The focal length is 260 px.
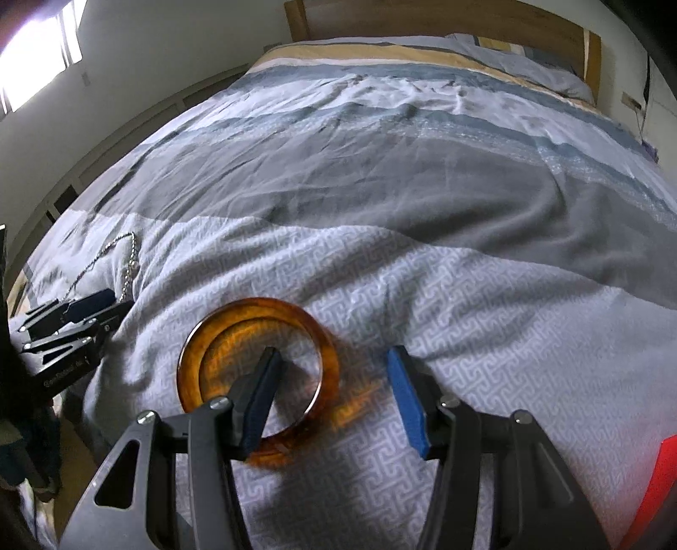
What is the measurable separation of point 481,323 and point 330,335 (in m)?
0.070

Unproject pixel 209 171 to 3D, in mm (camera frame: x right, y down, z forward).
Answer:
(-140, -126, 244)

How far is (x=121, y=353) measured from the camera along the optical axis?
12.3 centimetres

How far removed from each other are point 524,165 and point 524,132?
133mm

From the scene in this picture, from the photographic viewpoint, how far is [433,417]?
69 millimetres

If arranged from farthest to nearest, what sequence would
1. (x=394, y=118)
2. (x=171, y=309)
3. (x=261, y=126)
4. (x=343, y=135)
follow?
(x=261, y=126) → (x=394, y=118) → (x=343, y=135) → (x=171, y=309)

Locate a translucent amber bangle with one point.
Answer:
(329, 361)

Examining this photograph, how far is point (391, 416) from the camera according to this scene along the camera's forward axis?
9.0 centimetres

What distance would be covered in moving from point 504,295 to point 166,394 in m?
0.180

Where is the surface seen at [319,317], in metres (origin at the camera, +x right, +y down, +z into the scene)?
(-0.007, 0.015, 0.119)

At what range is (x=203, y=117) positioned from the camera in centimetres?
46.7

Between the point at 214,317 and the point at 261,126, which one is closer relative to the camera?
the point at 214,317

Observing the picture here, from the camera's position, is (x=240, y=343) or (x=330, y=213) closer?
(x=240, y=343)

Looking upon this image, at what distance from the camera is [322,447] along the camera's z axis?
0.281ft

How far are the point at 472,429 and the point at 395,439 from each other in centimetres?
3.4

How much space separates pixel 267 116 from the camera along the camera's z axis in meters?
0.344

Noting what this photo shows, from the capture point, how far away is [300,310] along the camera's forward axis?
0.377 ft

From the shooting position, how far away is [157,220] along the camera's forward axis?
0.207 metres
